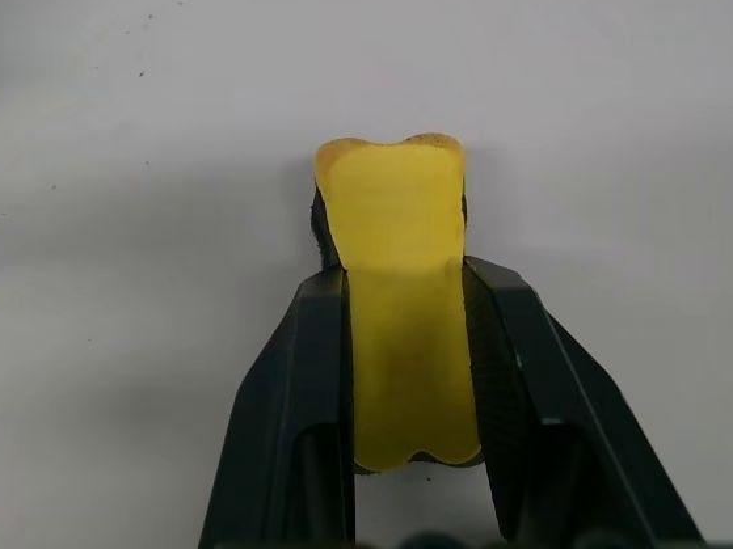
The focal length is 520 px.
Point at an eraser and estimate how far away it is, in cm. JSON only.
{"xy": [396, 300], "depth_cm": 9.4}
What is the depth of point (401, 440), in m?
0.09
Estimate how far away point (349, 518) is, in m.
0.07
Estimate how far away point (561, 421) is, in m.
0.06
